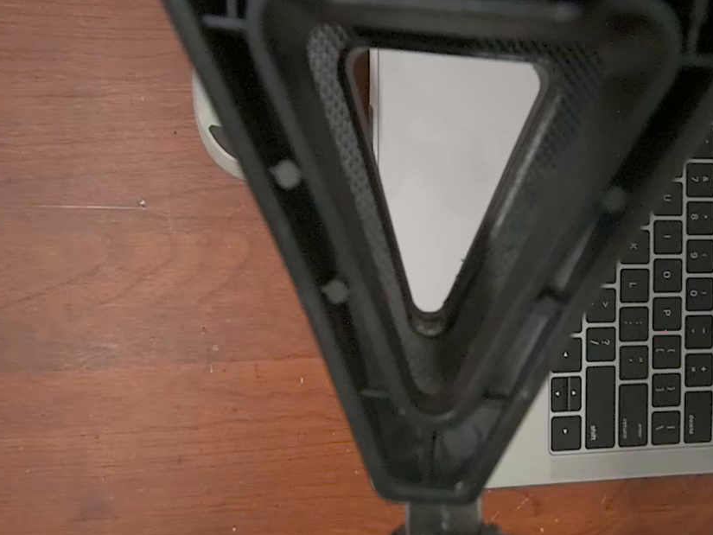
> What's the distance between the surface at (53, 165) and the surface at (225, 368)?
11.7 cm.
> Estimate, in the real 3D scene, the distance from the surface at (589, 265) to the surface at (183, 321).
25.2 cm.
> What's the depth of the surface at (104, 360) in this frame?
29.9 cm.
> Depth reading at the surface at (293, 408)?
30.2 cm.
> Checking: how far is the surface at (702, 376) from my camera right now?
29.4 cm.
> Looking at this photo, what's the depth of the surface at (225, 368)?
30.0 cm.
